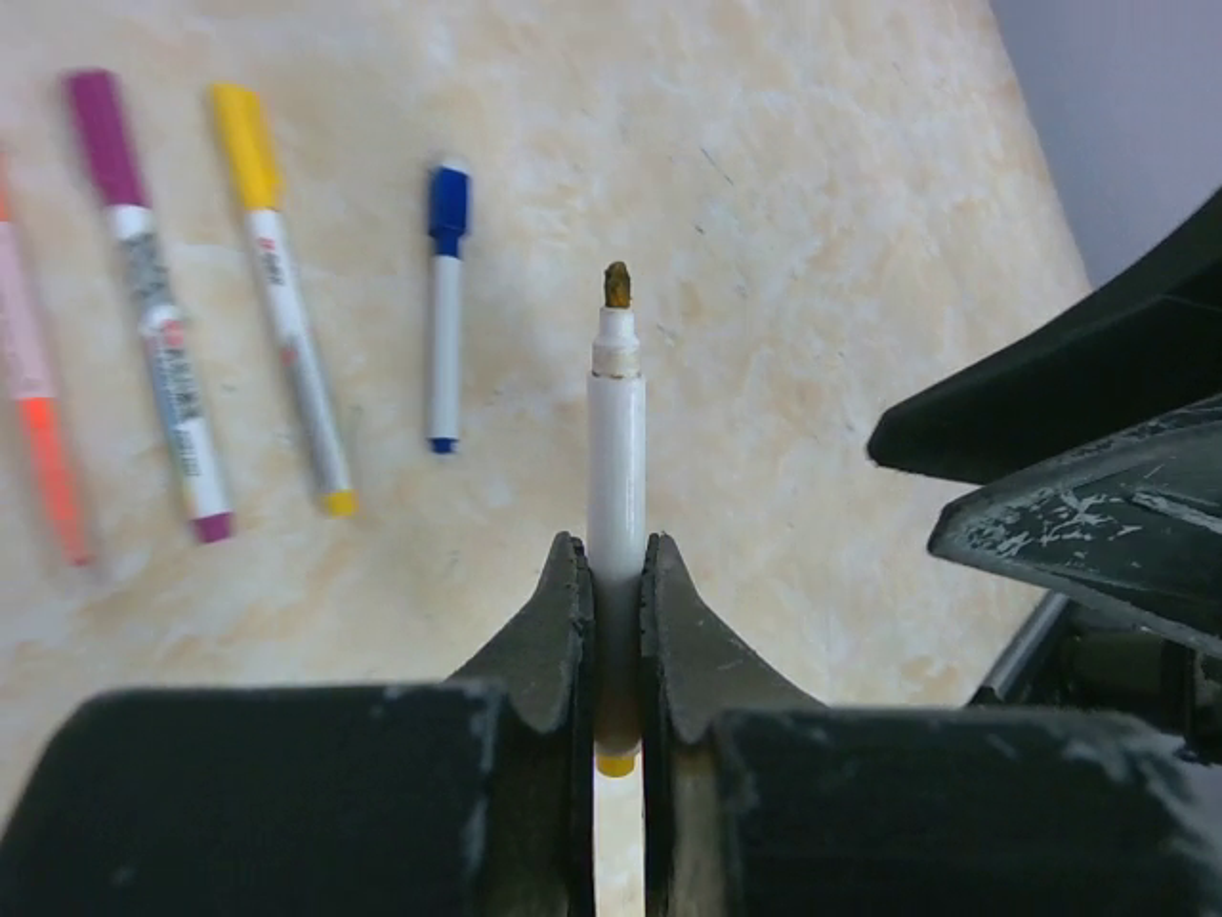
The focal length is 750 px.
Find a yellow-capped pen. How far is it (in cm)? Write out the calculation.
Position in the image: (239, 113)
Edge pixels: (230, 84), (348, 515)
Apparent size = sqrt((348 - 230)^2 + (515 - 84)^2) = 447 px
True size: about 14.1 cm
Depth = focal length * true size / apparent size = 750 * 14.1 / 447 = 23.7 cm
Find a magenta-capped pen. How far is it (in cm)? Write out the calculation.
Position in the image: (96, 104)
Edge pixels: (87, 71), (216, 539)
Apparent size = sqrt((216 - 87)^2 + (539 - 71)^2) = 485 px
True size: about 13.8 cm
Depth = focal length * true size / apparent size = 750 * 13.8 / 485 = 21.3 cm
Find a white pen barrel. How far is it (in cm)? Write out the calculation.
Position in the image: (447, 268)
Edge pixels: (443, 442), (450, 257)
Apparent size = sqrt((450 - 443)^2 + (442 - 257)^2) = 185 px
True size: about 6.8 cm
Depth = focal length * true size / apparent size = 750 * 6.8 / 185 = 27.6 cm
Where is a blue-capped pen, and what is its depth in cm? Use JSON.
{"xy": [451, 182], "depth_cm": 27.1}
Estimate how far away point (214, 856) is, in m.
0.030
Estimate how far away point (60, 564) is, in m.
0.200
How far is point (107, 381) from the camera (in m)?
0.212
